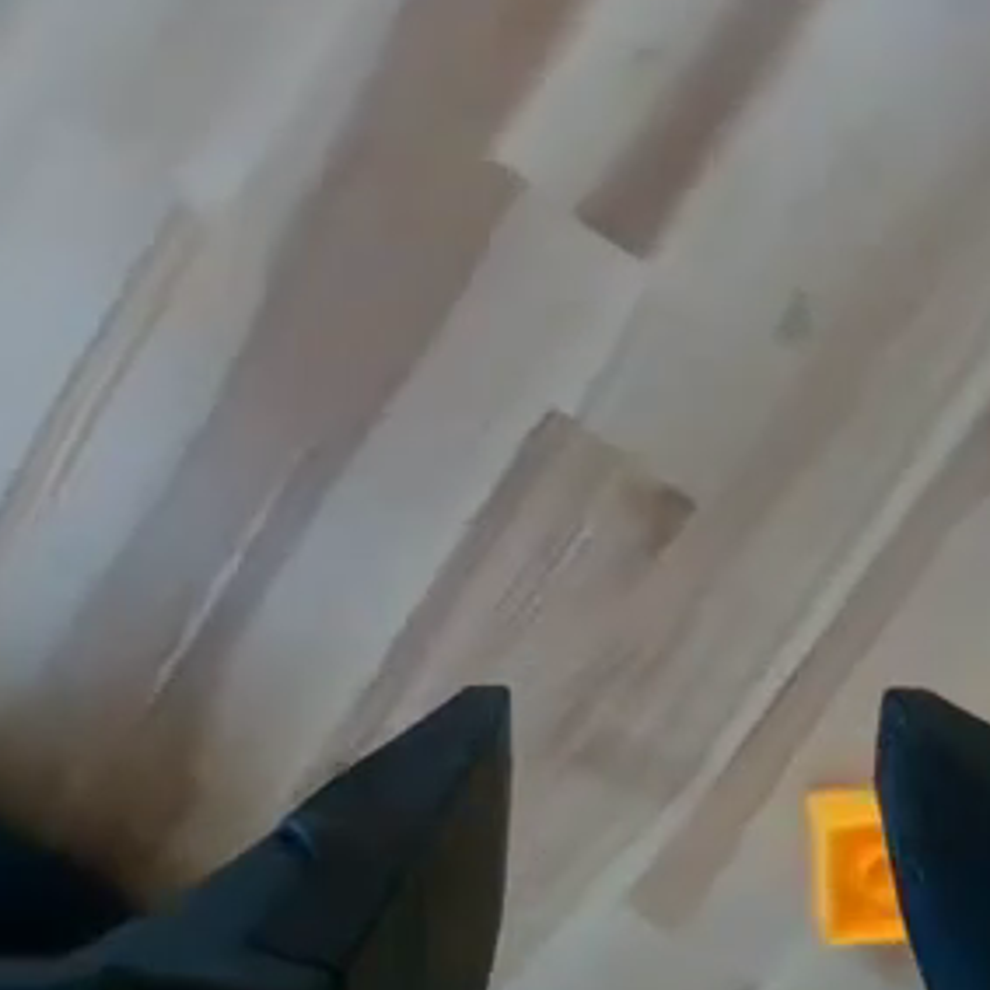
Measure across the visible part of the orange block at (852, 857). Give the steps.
True size: about 3.7 cm
Edge pixels: (845, 788), (862, 941)
Size in the image = sqrt((862 - 845)^2 + (941 - 788)^2) = 154 px
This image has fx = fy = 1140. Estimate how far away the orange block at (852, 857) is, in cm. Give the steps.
Depth = focal length * true size / size in the image = 1140 * 3.7 / 154 = 27.4 cm
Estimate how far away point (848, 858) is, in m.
0.276
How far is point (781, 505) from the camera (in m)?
0.281
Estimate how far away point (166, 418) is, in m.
0.275
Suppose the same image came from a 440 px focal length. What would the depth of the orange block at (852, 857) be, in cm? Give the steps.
Depth = focal length * true size / size in the image = 440 * 3.7 / 154 = 10.6 cm
